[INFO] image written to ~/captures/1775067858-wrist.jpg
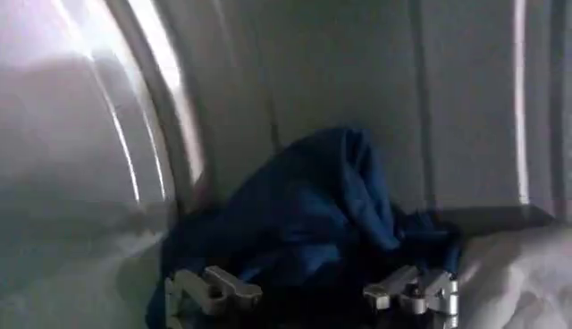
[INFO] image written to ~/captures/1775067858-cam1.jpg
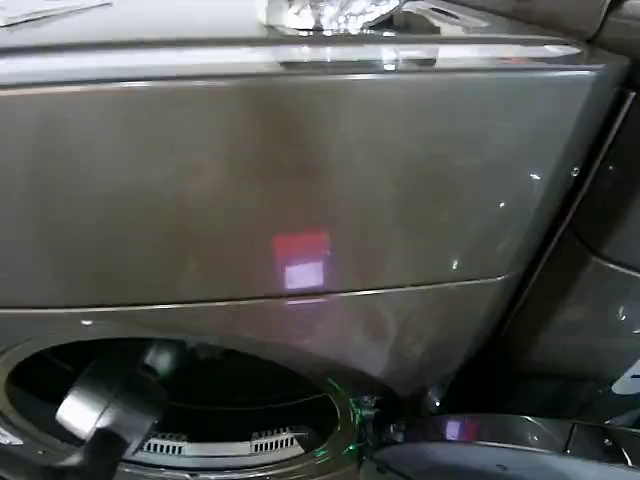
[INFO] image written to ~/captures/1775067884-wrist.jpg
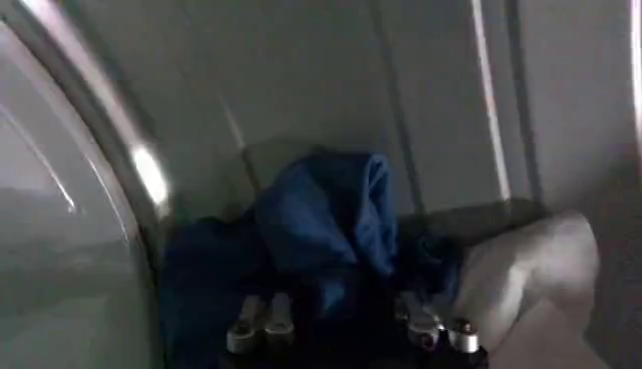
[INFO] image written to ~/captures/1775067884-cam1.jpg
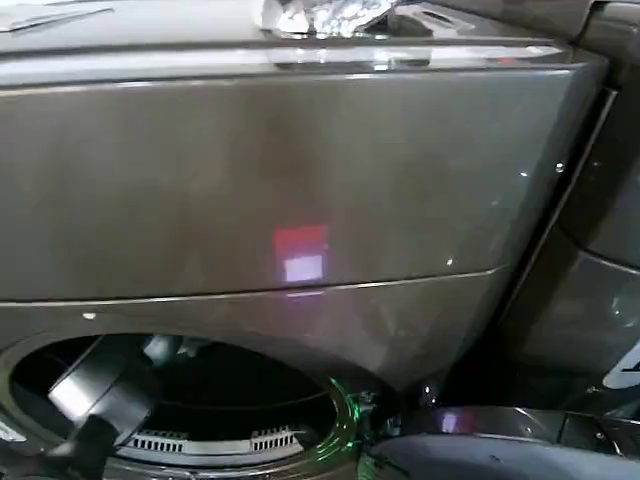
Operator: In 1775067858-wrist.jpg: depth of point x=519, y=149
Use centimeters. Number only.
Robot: 21.4
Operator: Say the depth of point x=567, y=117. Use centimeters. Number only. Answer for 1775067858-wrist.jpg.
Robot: 20.1
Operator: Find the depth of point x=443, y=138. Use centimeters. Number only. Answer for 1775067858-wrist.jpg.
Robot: 22.7
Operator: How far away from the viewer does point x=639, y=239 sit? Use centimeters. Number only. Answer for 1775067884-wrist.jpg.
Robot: 21.5
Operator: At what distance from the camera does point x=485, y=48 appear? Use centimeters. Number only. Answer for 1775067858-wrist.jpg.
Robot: 21.2
